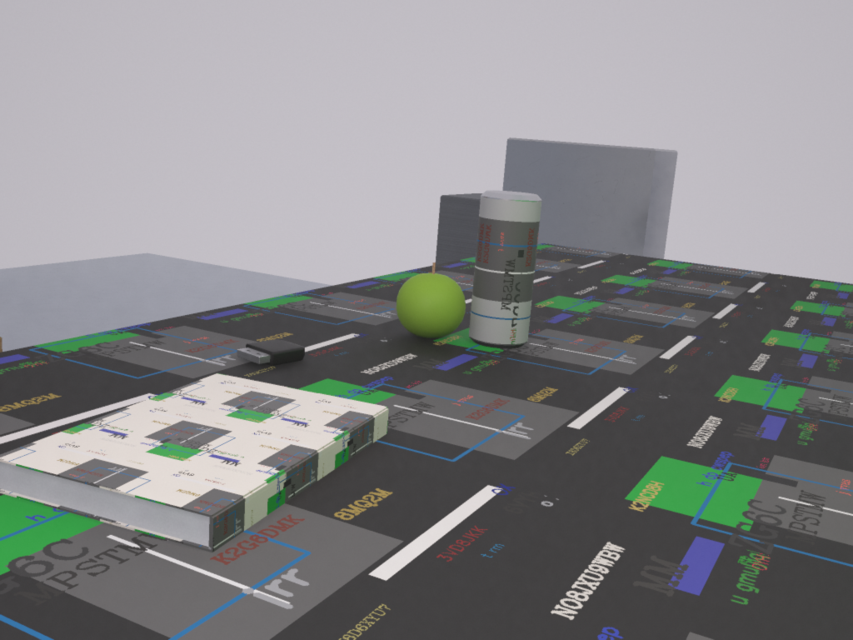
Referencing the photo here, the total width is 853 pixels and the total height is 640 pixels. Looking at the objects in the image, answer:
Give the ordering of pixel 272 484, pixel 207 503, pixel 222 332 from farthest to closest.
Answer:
pixel 222 332 > pixel 272 484 > pixel 207 503

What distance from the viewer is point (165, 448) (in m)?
0.442

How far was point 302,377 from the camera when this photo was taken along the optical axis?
642 millimetres

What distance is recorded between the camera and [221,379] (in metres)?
0.565

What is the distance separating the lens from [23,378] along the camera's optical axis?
591 mm

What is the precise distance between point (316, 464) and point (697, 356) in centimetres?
46.5

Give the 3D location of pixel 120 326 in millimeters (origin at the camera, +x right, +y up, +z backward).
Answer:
(-1486, -30, -4310)

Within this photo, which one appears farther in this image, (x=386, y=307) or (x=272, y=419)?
(x=386, y=307)

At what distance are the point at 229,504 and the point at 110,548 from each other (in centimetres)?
5.1

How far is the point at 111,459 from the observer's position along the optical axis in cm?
42.3

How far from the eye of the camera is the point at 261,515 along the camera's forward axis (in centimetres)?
41.0

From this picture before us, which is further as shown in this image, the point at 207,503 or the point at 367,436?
the point at 367,436

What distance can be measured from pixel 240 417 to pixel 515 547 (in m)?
0.179

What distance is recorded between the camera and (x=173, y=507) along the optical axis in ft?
1.252

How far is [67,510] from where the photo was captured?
1.319ft

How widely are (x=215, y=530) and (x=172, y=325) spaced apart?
16.78 inches

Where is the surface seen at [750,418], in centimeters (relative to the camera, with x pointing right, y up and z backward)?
(22.8, -7.0, -62.6)
